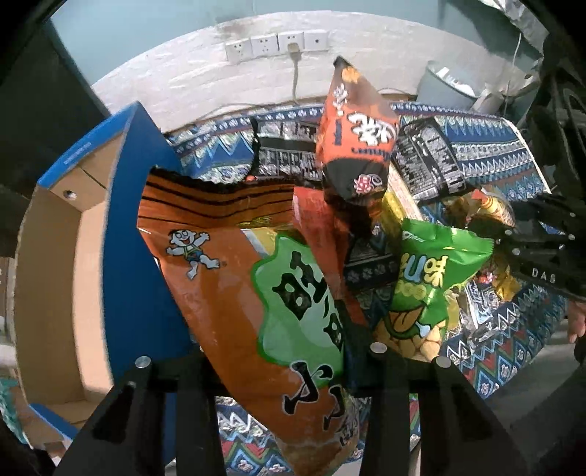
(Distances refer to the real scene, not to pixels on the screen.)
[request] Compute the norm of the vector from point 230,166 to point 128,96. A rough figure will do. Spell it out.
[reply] seventy-five centimetres
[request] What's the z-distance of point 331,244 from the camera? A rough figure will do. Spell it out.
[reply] seventeen centimetres
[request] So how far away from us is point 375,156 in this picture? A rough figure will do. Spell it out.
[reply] thirteen centimetres
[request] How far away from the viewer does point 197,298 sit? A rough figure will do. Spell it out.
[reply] six centimetres
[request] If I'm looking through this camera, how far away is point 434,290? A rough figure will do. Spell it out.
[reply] twelve centimetres
